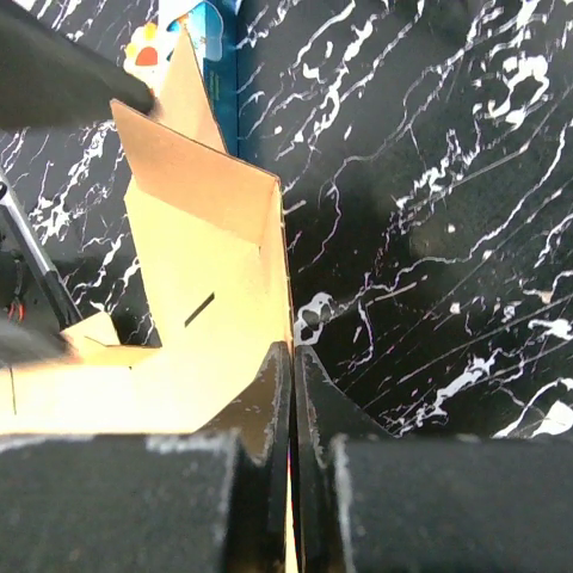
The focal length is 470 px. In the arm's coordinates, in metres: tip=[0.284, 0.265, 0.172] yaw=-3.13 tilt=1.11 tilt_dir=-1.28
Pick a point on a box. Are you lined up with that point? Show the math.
Box: at (210, 20)
Where the gripper would land, going straight down: (419, 360)
Offset right in the picture ≈ -0.138 m
Offset up in the picture ≈ 0.262 m
Picture right, in the arm's axes = (cos(yaw), sin(yaw)) = (cos(-3.13), sin(-3.13)) = (-1.000, -0.012)
Picture up, in the arm's axes = (-sin(yaw), cos(yaw)) = (0.012, -1.000)
Move = offset right · picture right + offset up · picture up = -0.138 · (-1.000, -0.012) + 0.262 · (0.012, -1.000) = (0.141, -0.260) m
Target = tip + move = (0.284, 0.265) + (0.141, -0.260) = (0.425, 0.005) m
Distance to move = √(0.141² + (-0.260)²) = 0.296 m
Lined up (within 0.02 m)? 0.296 ≥ 0.02, so no
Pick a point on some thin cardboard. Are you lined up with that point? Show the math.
Thin cardboard: at (204, 211)
Where the gripper would land, going straight down: (419, 360)
Offset right in the picture ≈ -0.052 m
Offset up in the picture ≈ 0.062 m
Picture right, in the arm's axes = (cos(yaw), sin(yaw)) = (cos(-3.13), sin(-3.13)) = (-1.000, -0.012)
Picture up, in the arm's axes = (-sin(yaw), cos(yaw)) = (0.012, -1.000)
Move = offset right · picture right + offset up · picture up = -0.052 · (-1.000, -0.012) + 0.062 · (0.012, -1.000) = (0.053, -0.061) m
Target = tip + move = (0.284, 0.265) + (0.053, -0.061) = (0.337, 0.204) m
Distance to move = √(0.053² + (-0.061)²) = 0.081 m
Lined up (within 0.02 m)? 0.081 ≥ 0.02, so no
